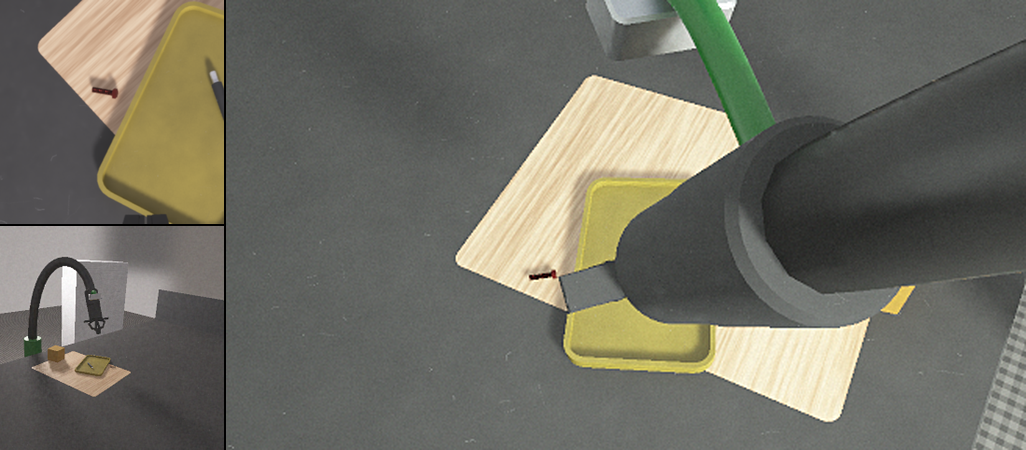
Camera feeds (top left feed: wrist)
the bolt @ (106, 91) range from camera: 29.3 cm
the plug @ (223, 103) z distance from camera: 26.0 cm
nearer of the tray @ (186, 124) and the spot at pixel (81, 0): The tray @ (186, 124)
distance camera to the spot at pixel (74, 17): 32.1 cm
